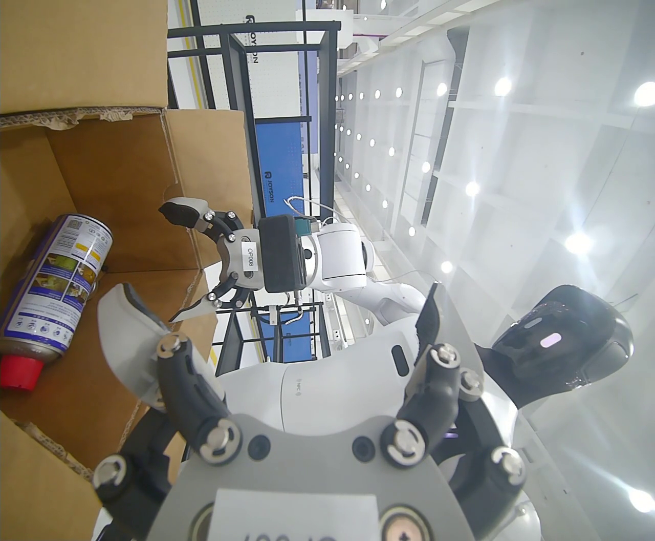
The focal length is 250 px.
(1) Tell me how far into the scene the spot at pixel (140, 284) sits, measured from the camera. Answer in centimetres.
Solution: 36.0 cm
(2) The spot at pixel (498, 137) — depth, in centimetres?
Solution: 356.8 cm
(3) How far off is the spot at pixel (494, 141) from whoever took this picture, in centimetres?
Solution: 363.6 cm
